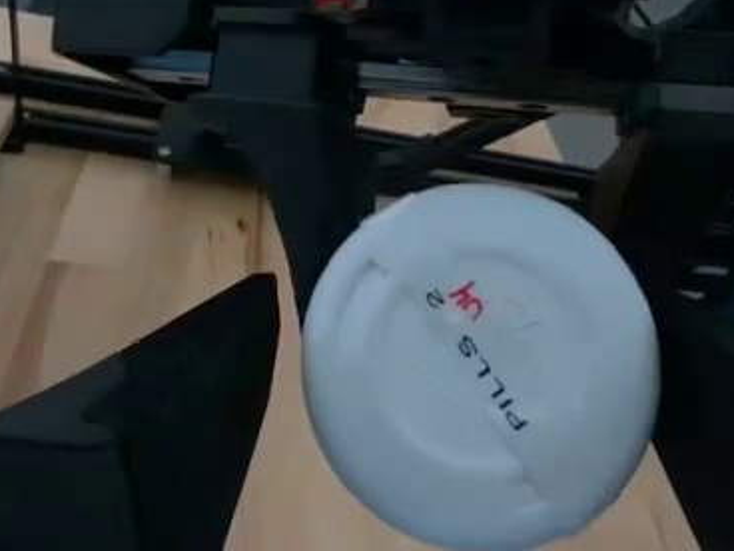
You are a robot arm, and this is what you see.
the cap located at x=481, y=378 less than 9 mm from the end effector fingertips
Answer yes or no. No.
